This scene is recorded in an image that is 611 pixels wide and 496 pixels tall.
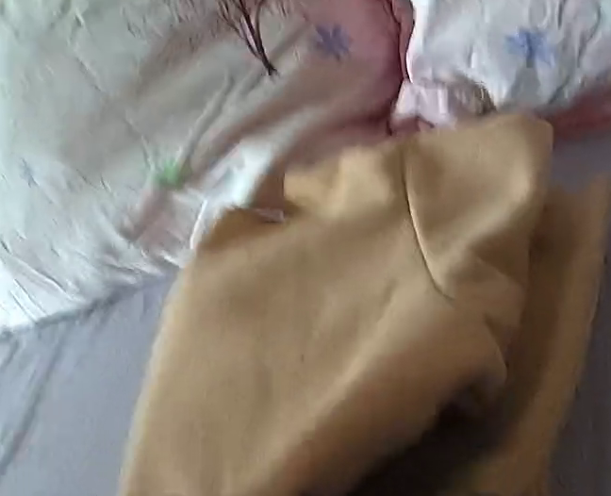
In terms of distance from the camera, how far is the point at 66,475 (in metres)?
0.36

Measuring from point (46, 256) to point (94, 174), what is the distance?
10.0cm

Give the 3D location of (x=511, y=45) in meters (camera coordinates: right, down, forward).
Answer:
(0.109, -0.114, 0.290)

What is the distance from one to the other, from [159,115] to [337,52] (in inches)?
4.83

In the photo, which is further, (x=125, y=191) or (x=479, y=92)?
(x=125, y=191)

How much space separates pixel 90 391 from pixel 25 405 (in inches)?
3.89

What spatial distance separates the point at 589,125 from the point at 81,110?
0.33 metres

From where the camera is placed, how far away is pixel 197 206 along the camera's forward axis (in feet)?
1.33

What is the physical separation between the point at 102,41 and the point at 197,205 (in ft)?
0.44

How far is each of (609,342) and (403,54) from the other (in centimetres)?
23.4

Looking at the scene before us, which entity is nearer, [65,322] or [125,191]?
[125,191]

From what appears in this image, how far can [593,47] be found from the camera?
269 mm

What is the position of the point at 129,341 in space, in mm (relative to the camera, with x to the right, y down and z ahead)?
(-131, 66, 413)

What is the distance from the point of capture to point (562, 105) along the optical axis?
0.31 meters

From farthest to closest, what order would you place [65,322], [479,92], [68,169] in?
[65,322]
[68,169]
[479,92]

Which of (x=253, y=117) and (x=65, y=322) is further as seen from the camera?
(x=65, y=322)

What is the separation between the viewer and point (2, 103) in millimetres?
388

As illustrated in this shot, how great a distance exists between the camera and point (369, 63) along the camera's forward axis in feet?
1.20

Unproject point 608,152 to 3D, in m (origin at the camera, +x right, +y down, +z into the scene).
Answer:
(0.172, -0.062, 0.300)

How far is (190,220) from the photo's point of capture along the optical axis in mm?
413

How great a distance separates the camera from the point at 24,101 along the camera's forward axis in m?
0.38

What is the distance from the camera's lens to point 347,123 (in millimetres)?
374

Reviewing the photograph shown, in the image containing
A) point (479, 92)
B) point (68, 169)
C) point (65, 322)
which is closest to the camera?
point (479, 92)
